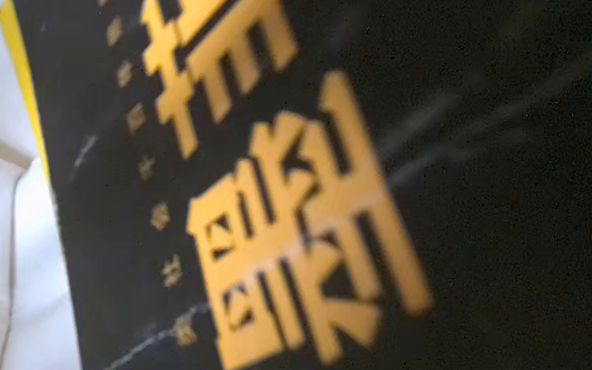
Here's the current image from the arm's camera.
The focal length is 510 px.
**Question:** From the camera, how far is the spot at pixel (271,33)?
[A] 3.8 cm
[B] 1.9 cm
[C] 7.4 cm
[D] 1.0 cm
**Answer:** C

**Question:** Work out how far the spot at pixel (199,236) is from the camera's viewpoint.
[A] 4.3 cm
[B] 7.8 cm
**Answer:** B

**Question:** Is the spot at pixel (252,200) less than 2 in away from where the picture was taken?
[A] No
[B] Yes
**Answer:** A

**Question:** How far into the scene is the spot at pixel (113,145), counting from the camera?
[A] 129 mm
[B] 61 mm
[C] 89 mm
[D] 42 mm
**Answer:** C

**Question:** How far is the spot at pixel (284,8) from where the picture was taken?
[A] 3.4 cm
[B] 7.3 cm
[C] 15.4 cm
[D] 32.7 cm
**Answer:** B

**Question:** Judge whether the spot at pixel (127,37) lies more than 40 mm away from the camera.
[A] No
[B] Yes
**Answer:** B

